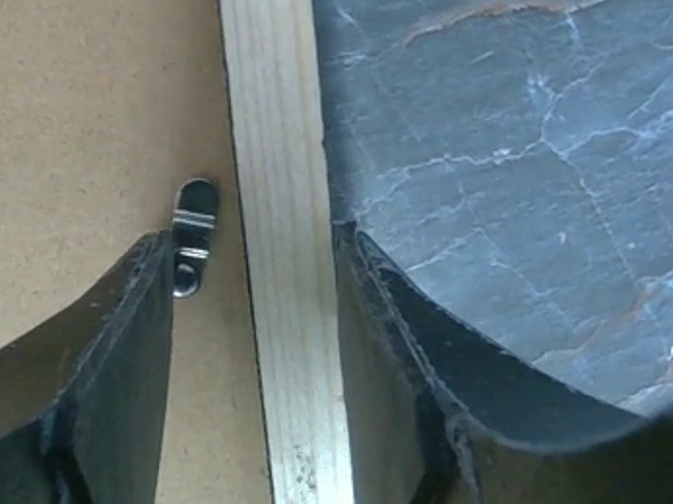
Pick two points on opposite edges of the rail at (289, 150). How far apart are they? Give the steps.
Physical size: about 1.6 cm
Endpoints: (235, 156), (322, 147)
Size in pixels = sqrt((322 - 235)^2 + (156 - 147)^2) = 87 px
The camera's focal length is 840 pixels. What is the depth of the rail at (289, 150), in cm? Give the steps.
Depth = focal length * physical size / size in pixels = 840 * 1.6 / 87 = 15.4 cm
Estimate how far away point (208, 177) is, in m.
0.16
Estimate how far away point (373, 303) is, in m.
0.11
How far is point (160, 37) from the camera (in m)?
0.15
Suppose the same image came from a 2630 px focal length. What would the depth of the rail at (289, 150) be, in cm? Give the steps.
Depth = focal length * physical size / size in pixels = 2630 * 1.6 / 87 = 48.4 cm
